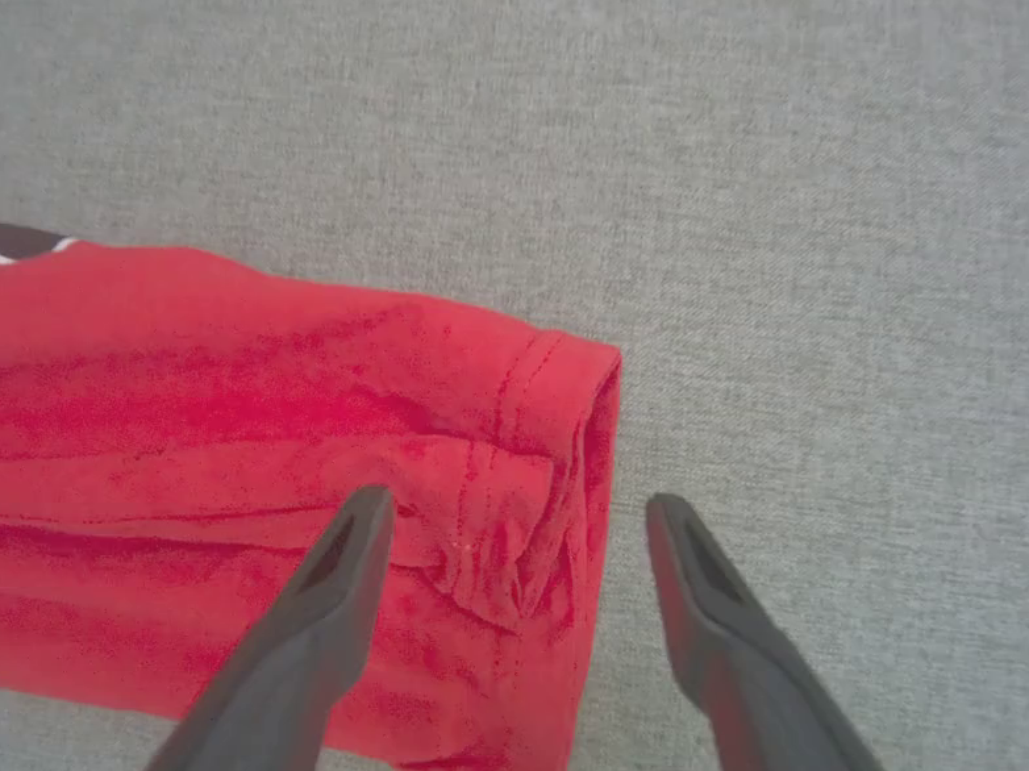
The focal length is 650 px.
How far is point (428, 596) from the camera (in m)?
0.15
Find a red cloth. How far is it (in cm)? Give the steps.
Pixel: (11, 465)
Endpoints: (63, 698), (156, 249)
Apparent span = √((156 − 63)² + (698 − 249)²) = 459 px
Real span ≈ 11.6 cm
Depth = focal length × real span / apparent span = 650 × 11.6 / 459 = 16.4 cm
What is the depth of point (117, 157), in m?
0.18
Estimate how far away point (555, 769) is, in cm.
14.3
